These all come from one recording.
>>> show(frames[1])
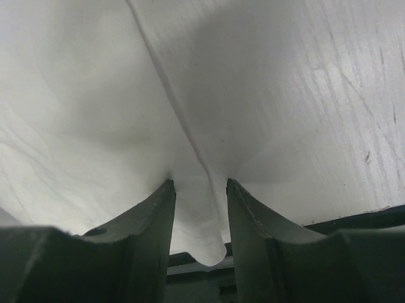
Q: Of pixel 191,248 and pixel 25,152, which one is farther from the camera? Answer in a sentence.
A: Ranking pixel 25,152 and pixel 191,248 by depth, the farther comes out as pixel 191,248.
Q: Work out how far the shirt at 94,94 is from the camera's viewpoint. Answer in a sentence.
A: The range from the camera to the shirt at 94,94 is 13.1cm.
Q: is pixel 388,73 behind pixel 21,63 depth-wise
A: no
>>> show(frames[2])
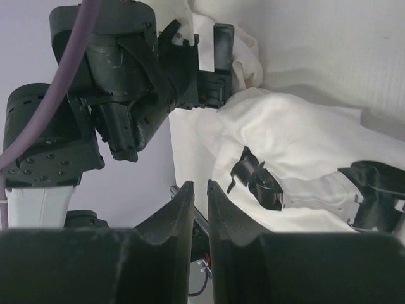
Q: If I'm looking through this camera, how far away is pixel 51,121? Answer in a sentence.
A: In this image, the depth of pixel 51,121 is roughly 18.1cm.
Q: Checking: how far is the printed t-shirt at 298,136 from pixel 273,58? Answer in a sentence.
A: Measured in 3D, the distance from the printed t-shirt at 298,136 to pixel 273,58 is 11.8cm.
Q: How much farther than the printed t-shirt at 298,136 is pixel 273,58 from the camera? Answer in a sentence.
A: Along the optical axis, pixel 273,58 is offset behind the printed t-shirt at 298,136 by 6.4cm.
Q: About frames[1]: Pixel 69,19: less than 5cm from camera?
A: no
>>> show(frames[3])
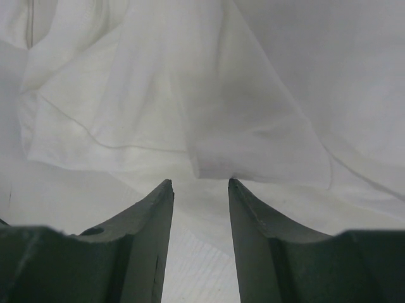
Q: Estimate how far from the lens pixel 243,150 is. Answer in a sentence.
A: The distance from the camera to pixel 243,150 is 16.7cm.
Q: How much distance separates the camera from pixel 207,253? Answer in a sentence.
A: Pixel 207,253 is at a depth of 21.8cm.
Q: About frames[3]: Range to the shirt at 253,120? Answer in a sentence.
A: The depth of the shirt at 253,120 is 16.5cm.
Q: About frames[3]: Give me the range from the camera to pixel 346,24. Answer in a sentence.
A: The distance between the camera and pixel 346,24 comes out to 13.5cm.
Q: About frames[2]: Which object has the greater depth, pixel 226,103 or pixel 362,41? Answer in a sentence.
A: Looking at pixel 226,103 and pixel 362,41, the one further back is pixel 226,103.
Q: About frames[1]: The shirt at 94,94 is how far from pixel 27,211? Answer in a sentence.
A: The distance from pixel 27,211 to the shirt at 94,94 is 14.4cm.
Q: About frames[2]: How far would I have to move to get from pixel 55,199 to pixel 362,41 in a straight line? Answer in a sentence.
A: Pixel 55,199 and pixel 362,41 sit about 31.4cm from each other.
